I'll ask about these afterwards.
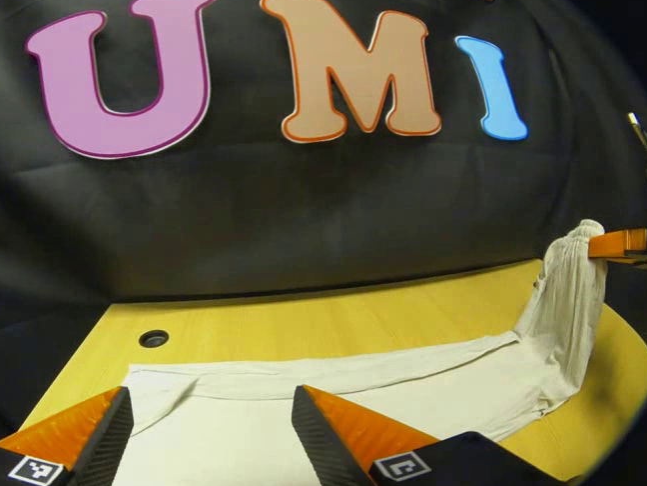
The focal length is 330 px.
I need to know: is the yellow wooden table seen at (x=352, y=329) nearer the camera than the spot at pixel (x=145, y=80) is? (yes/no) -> No
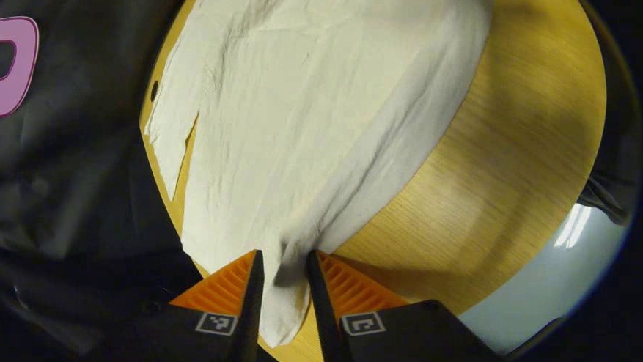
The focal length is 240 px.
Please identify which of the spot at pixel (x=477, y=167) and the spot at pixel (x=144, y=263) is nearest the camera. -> The spot at pixel (x=477, y=167)
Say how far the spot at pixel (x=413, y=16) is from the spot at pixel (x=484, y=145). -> Approximately 8.5cm
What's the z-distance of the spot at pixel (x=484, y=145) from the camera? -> Approximately 8.7cm
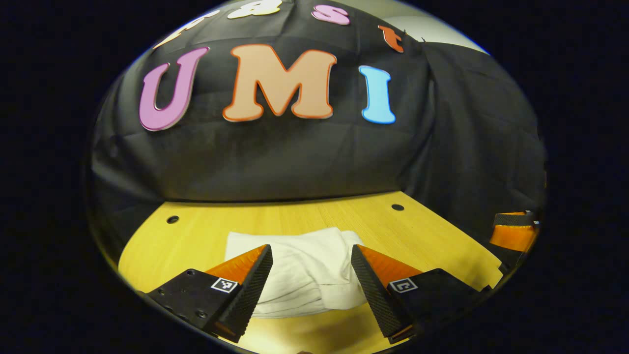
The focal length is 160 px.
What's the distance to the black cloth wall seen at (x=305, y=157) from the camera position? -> Approximately 50.4cm
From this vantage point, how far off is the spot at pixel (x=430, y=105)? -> Approximately 46.6cm
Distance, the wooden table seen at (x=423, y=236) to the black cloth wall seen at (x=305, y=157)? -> Approximately 49.3cm
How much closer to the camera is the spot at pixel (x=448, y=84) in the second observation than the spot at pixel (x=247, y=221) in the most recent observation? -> 35.8cm
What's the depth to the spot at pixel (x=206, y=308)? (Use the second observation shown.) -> Approximately 7.2cm
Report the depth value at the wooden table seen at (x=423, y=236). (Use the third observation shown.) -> Approximately 38.4cm
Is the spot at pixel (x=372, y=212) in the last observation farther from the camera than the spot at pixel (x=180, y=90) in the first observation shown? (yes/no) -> Yes
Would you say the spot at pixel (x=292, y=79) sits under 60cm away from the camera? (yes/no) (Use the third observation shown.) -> Yes
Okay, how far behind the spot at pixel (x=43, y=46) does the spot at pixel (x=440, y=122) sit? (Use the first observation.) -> Approximately 28.4cm
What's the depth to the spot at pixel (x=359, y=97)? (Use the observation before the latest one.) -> Approximately 11.8cm
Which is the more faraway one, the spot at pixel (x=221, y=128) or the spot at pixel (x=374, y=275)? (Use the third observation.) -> The spot at pixel (x=221, y=128)
